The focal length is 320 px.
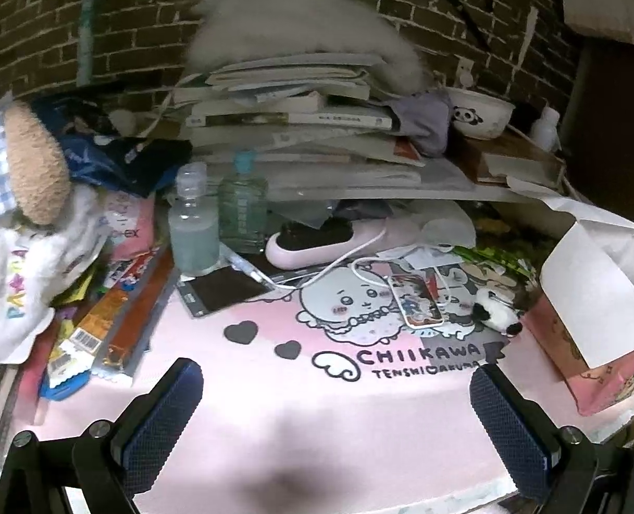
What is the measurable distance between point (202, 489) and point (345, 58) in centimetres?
46.7

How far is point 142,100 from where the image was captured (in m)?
0.552

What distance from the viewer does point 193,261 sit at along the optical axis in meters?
0.291

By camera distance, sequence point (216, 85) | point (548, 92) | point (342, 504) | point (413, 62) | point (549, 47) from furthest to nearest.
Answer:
point (548, 92)
point (549, 47)
point (413, 62)
point (216, 85)
point (342, 504)

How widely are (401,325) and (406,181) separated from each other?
16.7cm

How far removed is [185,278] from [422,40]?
0.645 meters

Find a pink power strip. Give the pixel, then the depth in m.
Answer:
(327,238), 0.332 m

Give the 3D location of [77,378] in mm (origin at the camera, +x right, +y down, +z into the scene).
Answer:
(-187, 91, 184)

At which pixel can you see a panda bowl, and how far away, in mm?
(480, 112), 360 mm

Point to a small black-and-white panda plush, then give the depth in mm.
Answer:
(495, 309), 284 mm

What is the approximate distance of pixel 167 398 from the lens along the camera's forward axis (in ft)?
0.266

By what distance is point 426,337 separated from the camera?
10.99 inches

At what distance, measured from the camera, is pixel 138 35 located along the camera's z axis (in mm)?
468

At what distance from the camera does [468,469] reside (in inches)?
6.88

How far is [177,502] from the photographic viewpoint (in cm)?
13.9

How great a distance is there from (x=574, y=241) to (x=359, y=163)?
25.0cm

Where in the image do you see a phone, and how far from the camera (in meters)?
[416, 299], 0.317 meters

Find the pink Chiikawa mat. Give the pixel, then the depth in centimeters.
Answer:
(333, 385), 22.9 centimeters

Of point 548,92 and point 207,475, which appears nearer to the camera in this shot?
point 207,475

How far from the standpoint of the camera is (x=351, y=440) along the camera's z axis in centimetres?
19.4

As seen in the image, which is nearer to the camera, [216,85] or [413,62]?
[216,85]

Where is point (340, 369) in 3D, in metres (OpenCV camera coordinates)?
(0.019, 0.089, 0.242)
